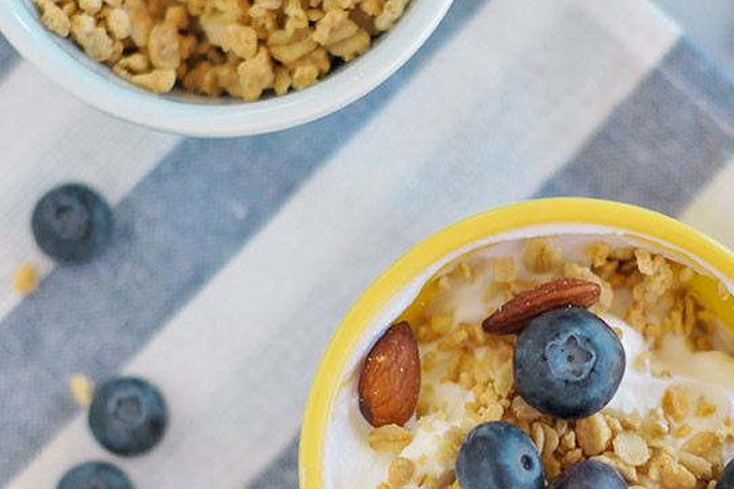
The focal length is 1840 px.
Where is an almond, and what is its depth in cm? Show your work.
Location: (539, 302)
Edge pixels: (482, 325), (596, 282)
Size in the image = sqrt((596 - 482)^2 + (325 - 282)^2) = 122 px
Real size: about 2.1 cm
Depth = focal length * real size / size in the image = 1840 * 2.1 / 122 = 31.7 cm
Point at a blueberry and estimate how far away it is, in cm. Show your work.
Location: (568, 362)
Edge pixels: (519, 335), (616, 390)
Size in the image = sqrt((616 - 519)^2 + (390 - 335)^2) = 112 px
Real size: about 1.9 cm
Depth = focal length * real size / size in the image = 1840 * 1.9 / 112 = 31.2 cm
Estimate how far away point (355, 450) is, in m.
0.33
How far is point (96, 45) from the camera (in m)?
0.33
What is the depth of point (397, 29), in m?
0.33
